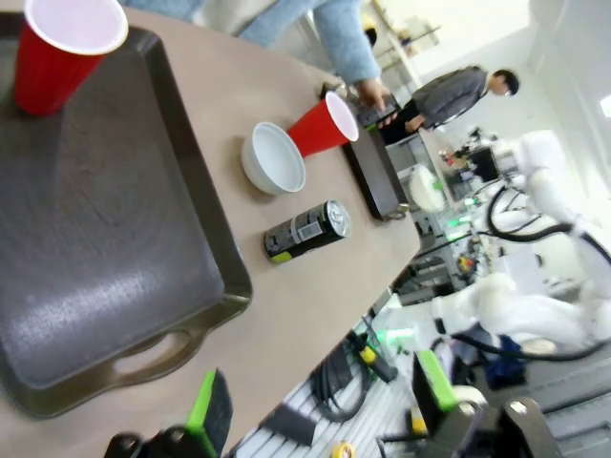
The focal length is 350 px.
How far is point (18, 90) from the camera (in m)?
0.218
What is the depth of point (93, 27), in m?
0.232
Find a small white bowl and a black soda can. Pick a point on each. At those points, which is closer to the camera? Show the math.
Small white bowl: pixel (272, 157), depth ≈ 54.0 cm
Black soda can: pixel (307, 231), depth ≈ 42.6 cm
Comparison: 42.6 < 54.0
Answer: black soda can
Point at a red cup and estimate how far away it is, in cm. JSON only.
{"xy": [62, 49], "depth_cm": 18.7}
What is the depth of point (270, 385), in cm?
41.6
